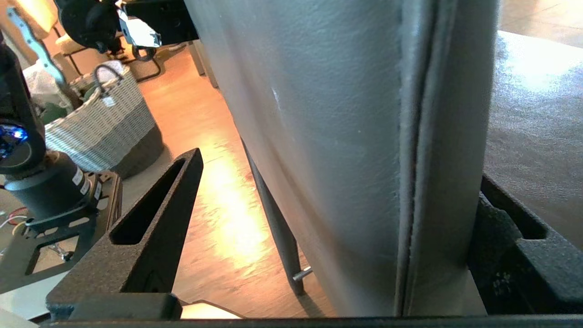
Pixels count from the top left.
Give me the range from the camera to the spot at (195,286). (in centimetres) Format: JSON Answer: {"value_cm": 83.0}
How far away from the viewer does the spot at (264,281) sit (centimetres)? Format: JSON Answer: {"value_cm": 79.5}
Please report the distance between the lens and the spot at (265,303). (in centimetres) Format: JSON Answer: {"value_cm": 75.0}
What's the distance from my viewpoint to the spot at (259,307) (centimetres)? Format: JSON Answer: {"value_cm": 74.5}
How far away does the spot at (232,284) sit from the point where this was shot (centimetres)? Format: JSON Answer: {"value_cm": 81.1}
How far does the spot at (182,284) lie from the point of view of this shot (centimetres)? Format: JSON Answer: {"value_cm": 84.0}
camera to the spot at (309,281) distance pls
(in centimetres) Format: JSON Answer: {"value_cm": 76.7}
